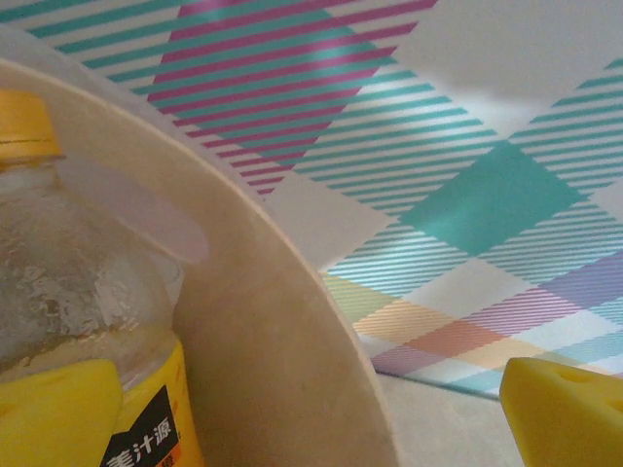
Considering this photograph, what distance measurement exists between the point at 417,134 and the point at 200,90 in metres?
0.117

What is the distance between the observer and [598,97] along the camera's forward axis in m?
0.190

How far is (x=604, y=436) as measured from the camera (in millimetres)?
62

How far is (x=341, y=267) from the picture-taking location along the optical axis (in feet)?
1.059

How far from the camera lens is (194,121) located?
0.204 metres

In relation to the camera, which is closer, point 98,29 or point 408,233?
point 98,29

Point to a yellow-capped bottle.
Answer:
(68, 292)

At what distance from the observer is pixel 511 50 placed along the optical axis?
6.75 inches

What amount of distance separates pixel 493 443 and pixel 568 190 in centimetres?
50.0

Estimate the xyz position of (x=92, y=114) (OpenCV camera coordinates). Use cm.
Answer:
(-6.7, -3.8, 12.0)

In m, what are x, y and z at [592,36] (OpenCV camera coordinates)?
(0.126, -0.087, 0.166)

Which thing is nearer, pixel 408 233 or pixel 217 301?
pixel 217 301

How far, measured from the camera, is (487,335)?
0.440 meters

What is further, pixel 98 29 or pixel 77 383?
pixel 98 29

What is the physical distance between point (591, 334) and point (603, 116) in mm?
341

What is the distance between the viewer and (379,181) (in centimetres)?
24.1

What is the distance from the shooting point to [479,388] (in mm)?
612

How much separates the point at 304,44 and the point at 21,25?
0.122m
